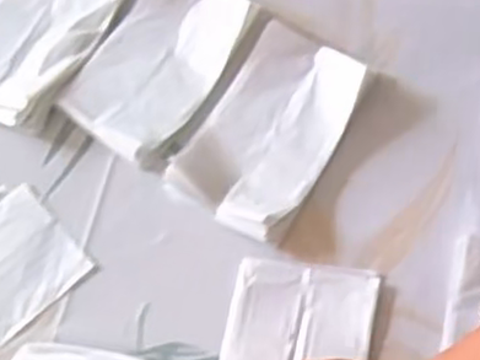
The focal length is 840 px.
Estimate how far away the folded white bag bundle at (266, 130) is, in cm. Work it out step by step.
Edge pixels: (338, 50), (218, 220)
Actual size: about 13.0 cm
Size in pixels = sqrt((338 - 218)^2 + (220 - 50)^2) = 208 px
Distance = focal length * actual size / size in pixels = 840 * 13.0 / 208 = 52.5 cm
